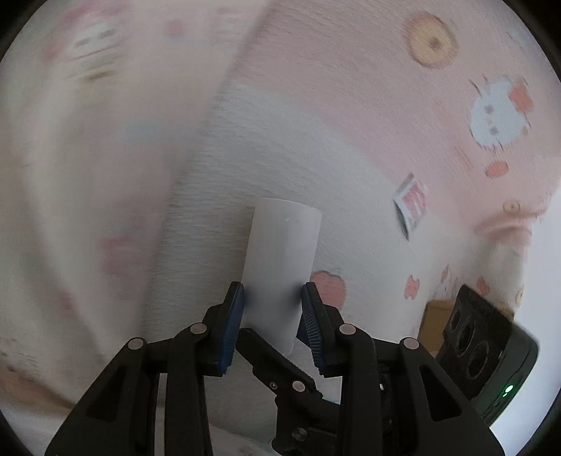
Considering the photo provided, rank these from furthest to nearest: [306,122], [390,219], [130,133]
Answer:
[390,219] > [306,122] > [130,133]

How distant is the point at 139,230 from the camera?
0.411ft

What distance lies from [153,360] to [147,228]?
0.095m

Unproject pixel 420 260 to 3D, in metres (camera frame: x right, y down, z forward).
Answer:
(0.241, 0.046, 0.305)

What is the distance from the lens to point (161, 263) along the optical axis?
133 mm

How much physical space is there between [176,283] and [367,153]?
23.9cm

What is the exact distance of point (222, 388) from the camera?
0.150 m

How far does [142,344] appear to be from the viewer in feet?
0.210

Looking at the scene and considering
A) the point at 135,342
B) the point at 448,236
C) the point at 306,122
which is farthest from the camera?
the point at 448,236

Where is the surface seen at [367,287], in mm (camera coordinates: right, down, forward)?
(105, 62, 233)

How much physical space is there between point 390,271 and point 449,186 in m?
0.285

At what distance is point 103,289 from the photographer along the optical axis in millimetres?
111

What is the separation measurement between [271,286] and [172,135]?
0.126 m

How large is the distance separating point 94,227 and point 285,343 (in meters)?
0.151

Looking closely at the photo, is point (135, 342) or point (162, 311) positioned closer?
point (135, 342)

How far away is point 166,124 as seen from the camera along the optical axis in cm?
13.0

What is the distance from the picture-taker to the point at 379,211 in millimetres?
241

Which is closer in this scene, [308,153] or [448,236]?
[308,153]

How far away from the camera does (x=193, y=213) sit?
0.144 meters

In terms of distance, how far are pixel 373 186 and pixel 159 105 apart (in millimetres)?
236

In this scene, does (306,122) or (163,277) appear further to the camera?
(306,122)

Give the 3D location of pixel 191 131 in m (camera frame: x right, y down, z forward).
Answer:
(-0.064, -0.076, 0.139)

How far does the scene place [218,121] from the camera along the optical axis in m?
0.149
